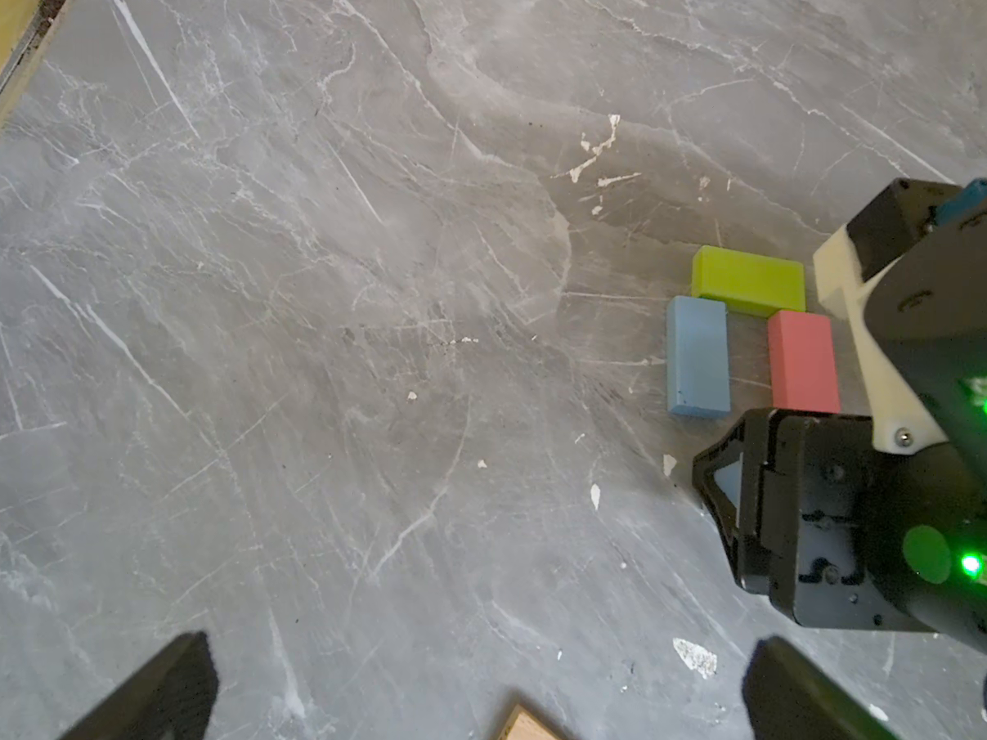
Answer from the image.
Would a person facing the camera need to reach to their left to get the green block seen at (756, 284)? yes
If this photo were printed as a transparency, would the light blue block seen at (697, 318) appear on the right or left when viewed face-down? left
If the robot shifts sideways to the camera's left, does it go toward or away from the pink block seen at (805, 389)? away from
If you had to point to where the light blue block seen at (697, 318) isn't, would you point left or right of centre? left
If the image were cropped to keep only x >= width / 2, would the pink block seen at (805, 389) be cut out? no
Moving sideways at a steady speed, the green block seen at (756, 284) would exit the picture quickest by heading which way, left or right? right
